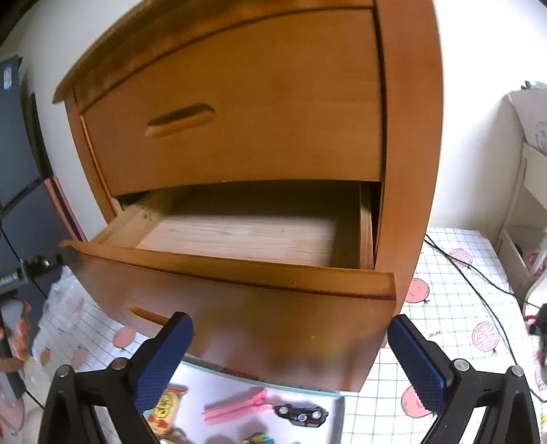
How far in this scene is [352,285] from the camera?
0.10 m

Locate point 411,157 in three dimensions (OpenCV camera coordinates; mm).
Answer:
(109, -54, 159)

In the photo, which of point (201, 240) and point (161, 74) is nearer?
point (161, 74)

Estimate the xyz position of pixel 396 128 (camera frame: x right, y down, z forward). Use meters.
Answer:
(0.092, -0.075, 0.151)

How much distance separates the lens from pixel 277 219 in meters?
0.35

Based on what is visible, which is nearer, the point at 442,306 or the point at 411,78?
the point at 411,78

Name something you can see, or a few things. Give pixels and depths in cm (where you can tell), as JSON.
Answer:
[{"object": "white tray", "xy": [227, 388], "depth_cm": 29.6}, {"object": "white rack", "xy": [543, 213]}, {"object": "black toy car", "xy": [300, 414], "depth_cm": 22.5}, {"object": "black cable", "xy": [471, 283]}]

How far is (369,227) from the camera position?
19.5 cm

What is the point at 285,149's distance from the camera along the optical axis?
0.20m

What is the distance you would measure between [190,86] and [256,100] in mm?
71

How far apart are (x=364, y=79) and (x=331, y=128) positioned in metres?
0.05

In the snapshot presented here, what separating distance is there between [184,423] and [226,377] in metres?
0.11

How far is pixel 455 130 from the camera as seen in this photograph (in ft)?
1.34

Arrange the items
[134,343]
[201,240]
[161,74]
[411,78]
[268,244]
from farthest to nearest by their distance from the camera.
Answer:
[134,343], [201,240], [268,244], [161,74], [411,78]

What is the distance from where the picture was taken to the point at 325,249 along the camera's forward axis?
28.1 cm

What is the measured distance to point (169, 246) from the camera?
34.5cm

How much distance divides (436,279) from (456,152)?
1.057ft

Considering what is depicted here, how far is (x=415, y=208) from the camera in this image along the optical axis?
180 millimetres
